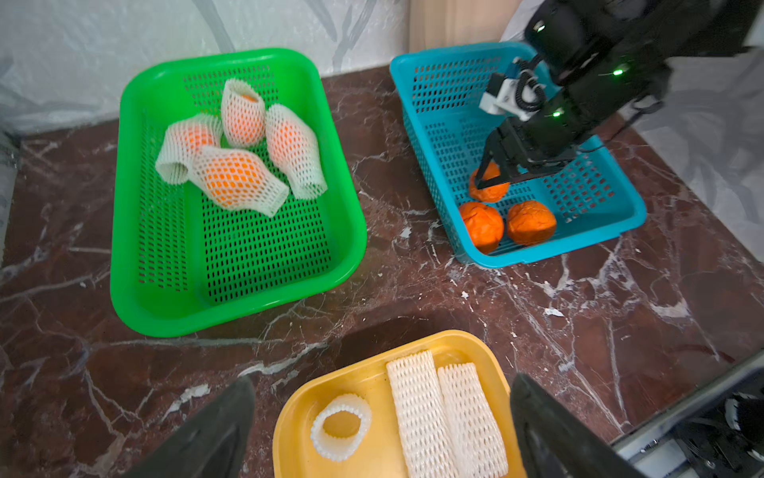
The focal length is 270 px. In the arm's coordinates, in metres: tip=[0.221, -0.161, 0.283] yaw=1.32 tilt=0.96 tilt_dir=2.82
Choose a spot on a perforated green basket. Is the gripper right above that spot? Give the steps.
Perforated green basket: pixel (127, 247)
Going straight down, the gripper lands at: (360, 389)
Error right in the image ≈ -0.252 m
Error up in the image ≈ 0.126 m
Image right, in the arm's axes = (cos(yaw), sin(yaw)) = (cos(1.32), sin(1.32)) = (0.248, 0.969)
Image up, in the arm's axes = (-sin(yaw), cos(yaw)) = (-0.969, 0.248)
Move = error right × image right + error up × image up = -0.252 × (0.248, 0.969) + 0.126 × (-0.969, 0.248) = (-0.185, -0.213) m
Goal = tip + move = (0.221, -0.161) + (-0.185, -0.213) = (0.036, -0.374) m
Length of the move = √((-0.185)² + (-0.213)²) = 0.282 m
Lined up (within 0.02 m)? 0.282 ≥ 0.02, so no
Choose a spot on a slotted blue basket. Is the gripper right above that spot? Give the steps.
Slotted blue basket: pixel (537, 254)
Going straight down, the gripper lands at: (360, 389)
Error right in the image ≈ 0.198 m
Error up in the image ≈ 0.128 m
Image right, in the arm's axes = (cos(yaw), sin(yaw)) = (cos(1.32), sin(1.32)) = (0.248, 0.969)
Image up, in the arm's axes = (-sin(yaw), cos(yaw)) = (-0.969, 0.248)
Move = error right × image right + error up × image up = 0.198 × (0.248, 0.969) + 0.128 × (-0.969, 0.248) = (-0.075, 0.224) m
Goal = tip + move = (0.221, -0.161) + (-0.075, 0.224) = (0.146, 0.063) m
Length of the move = √((-0.075)² + 0.224²) = 0.236 m
Lined up (within 0.02 m)? 0.236 ≥ 0.02, so no
